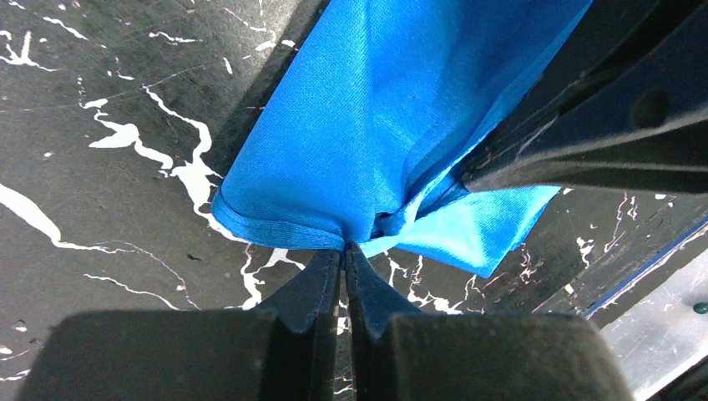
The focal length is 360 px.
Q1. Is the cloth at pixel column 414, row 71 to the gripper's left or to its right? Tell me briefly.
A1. Looks like right.

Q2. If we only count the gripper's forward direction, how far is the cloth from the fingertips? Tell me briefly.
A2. 1.5 inches ahead.

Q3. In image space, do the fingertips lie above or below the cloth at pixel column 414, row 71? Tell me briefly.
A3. The fingertips appear below the cloth at pixel column 414, row 71 in the picture.

